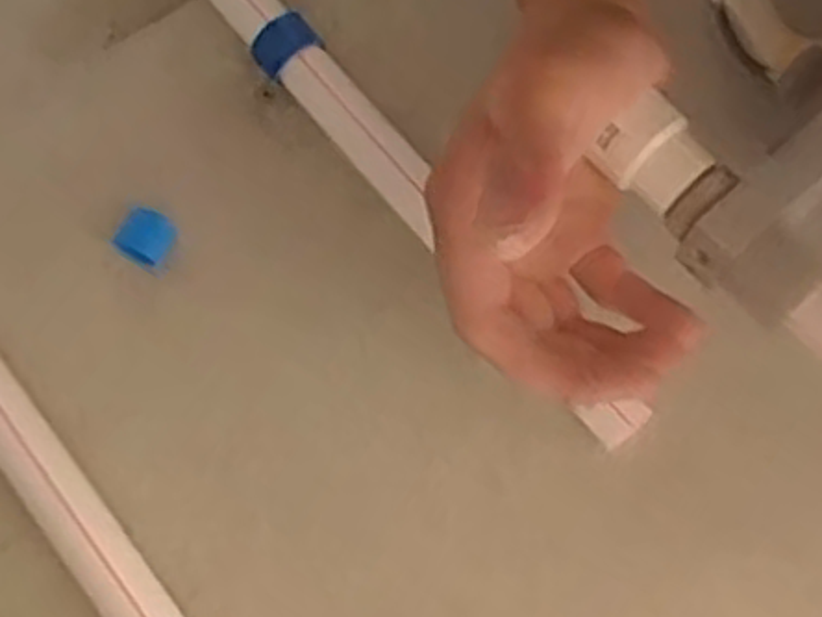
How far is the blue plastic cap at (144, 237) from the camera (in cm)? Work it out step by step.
Edge pixels: (120, 223), (171, 252)
Actual size ≈ 2.7 cm
Size in pixels = √((171 − 120)² + (252 − 223)²) = 59 px
Focal length ≈ 1080 px
Distance from the camera = focal length × actual size ÷ size in pixels = 1080 × 2.7 ÷ 59 = 49.4 cm
